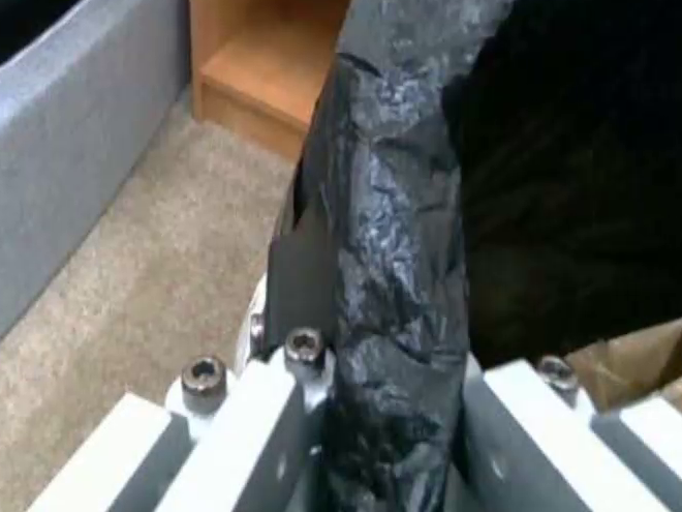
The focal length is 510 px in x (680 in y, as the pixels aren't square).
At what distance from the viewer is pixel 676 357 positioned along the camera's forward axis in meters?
0.210

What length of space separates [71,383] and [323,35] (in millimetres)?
531

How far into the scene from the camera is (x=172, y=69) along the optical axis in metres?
0.694

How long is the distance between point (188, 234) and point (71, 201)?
13.9cm

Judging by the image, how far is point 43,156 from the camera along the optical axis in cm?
49.0

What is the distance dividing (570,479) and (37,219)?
0.559 metres

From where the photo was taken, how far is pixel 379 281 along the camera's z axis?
9.5cm

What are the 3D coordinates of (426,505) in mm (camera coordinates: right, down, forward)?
(14, 32, 90)

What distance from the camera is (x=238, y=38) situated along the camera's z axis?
752mm

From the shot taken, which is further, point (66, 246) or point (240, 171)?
point (240, 171)

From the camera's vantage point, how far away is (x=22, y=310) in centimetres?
51.7

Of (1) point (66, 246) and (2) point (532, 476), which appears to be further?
(1) point (66, 246)

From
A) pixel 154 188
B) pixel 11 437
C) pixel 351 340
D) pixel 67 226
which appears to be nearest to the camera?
pixel 351 340

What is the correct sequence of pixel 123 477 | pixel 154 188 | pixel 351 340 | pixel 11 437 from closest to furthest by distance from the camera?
pixel 123 477, pixel 351 340, pixel 11 437, pixel 154 188

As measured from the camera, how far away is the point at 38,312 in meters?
0.527

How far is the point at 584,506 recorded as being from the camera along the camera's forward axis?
7.0 cm

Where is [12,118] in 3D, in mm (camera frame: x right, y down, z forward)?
(-308, -97, 441)

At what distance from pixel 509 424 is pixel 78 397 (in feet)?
1.656

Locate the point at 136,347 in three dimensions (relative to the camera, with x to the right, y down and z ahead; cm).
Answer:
(-22.0, 7.3, 52.9)

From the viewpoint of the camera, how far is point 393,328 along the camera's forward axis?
94 mm

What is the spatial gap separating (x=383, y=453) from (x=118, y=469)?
4.5 cm

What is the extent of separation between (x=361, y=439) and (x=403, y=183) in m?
0.036

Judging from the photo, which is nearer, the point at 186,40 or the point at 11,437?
the point at 11,437
